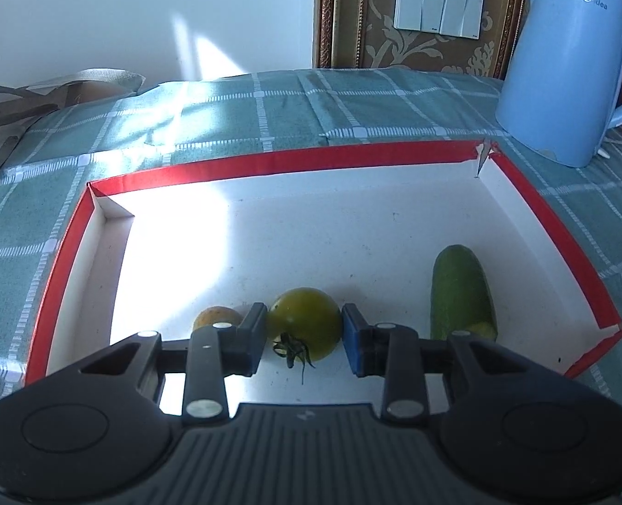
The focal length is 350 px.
- Which is closer to the camera if you compare the box at (269, 163) and the switch panel at (439, 6)? Reply in plain English.
- I'd say the box.
- Could you estimate how far the white wall at (131, 4) is from the camera? Reply in plain English.
- 39.0 cm, roughly.
- Quick one: depth of the green tomato at (305, 323)? Reply in plain English.
- 13.7 cm from the camera.
- Find the depth of pixel (373, 192). Reply in plain English.
- 24.4 cm from the camera.
- whats closer to the camera pixel (220, 39) or pixel (323, 177)
Reply in plain English.
- Pixel (323, 177), it seems.
- Tell me how far it is between pixel (333, 260) and the box at (269, 163). Reply in plain English.
- The distance is about 8.0 cm.
